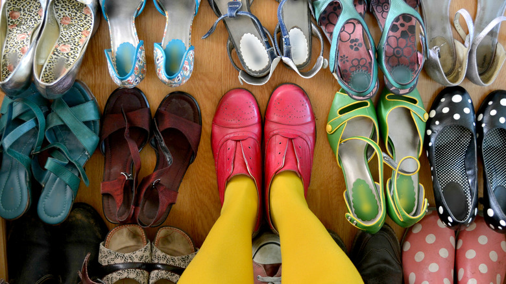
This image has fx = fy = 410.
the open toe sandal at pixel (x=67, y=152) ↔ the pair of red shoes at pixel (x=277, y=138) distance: 34.2 centimetres.
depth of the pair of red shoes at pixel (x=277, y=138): 70.3 centimetres.
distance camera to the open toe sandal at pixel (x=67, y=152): 66.4 centimetres.
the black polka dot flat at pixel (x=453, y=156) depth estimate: 70.6 centimetres.
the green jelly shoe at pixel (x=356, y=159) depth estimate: 71.8 centimetres.
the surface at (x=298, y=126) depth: 70.7 centimetres.
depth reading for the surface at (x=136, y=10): 66.8 centimetres.
